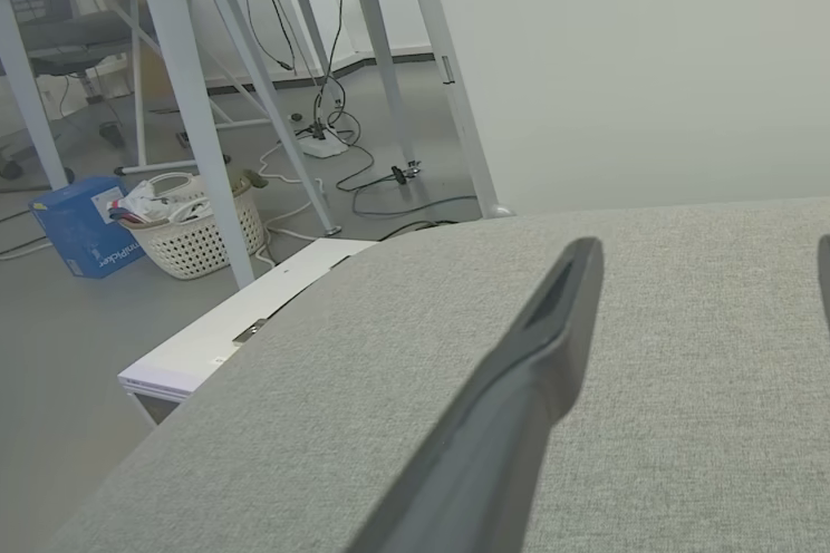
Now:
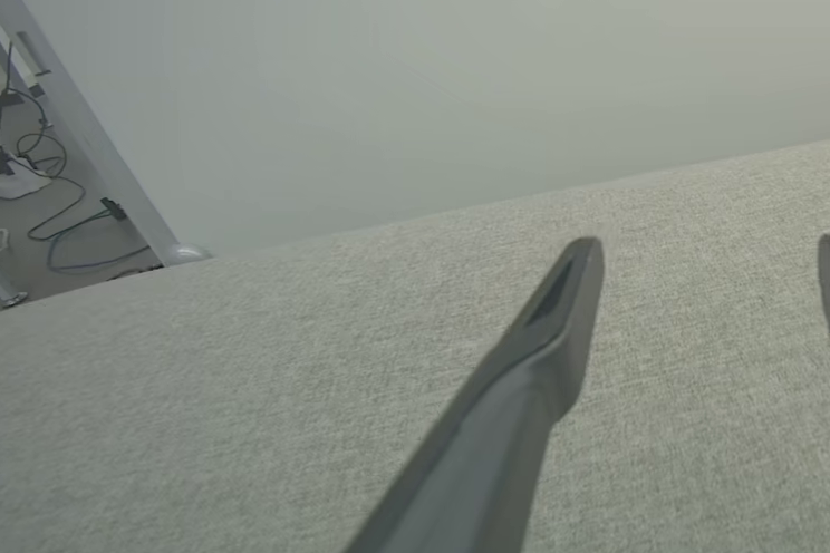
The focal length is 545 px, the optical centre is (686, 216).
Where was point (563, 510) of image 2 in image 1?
[823, 340]
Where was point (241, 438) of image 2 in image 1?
[652, 293]
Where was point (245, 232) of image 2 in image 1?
[541, 202]
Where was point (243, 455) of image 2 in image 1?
[657, 300]
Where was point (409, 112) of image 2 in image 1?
[669, 133]
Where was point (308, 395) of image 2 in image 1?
[679, 280]
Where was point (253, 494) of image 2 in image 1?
[669, 315]
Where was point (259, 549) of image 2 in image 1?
[680, 334]
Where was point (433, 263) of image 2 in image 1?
[725, 229]
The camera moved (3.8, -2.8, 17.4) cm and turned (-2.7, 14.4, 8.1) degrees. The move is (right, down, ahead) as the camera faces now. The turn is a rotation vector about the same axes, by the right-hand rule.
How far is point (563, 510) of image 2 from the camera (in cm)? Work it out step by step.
Same point in image 1: (823, 340)
Lens distortion: small
With the camera's turn undone = (823, 340) rotated by (2.7, -14.4, -8.1) degrees = (697, 299)
Shift in y = 299 - 510 = -211 px
Pixels from centre = 299 - 216 = 83 px
Depth = (focal length · move down - pixels from centre · move ahead) / shift = (545 · (-2.8) - 83 · 17.4) / (-211) = (-1526 - 1444.2) / (-211) = -2970.2 / (-211) = 14.1 cm
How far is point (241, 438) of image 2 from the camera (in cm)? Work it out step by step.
Same point in image 1: (652, 293)
Lens distortion: too large to triangulate
Depth ≈ 16.8 cm
